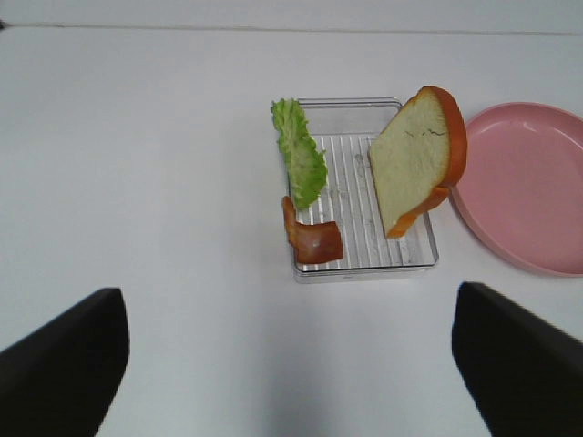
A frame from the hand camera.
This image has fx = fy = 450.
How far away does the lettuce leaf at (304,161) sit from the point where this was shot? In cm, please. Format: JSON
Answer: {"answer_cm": 48.1}
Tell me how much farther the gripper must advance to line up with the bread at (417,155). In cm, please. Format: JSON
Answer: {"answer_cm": 29.3}
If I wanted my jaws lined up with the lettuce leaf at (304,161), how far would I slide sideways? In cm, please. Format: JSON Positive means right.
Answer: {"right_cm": 2.1}
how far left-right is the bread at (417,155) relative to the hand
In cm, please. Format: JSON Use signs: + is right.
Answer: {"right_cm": 12.0}
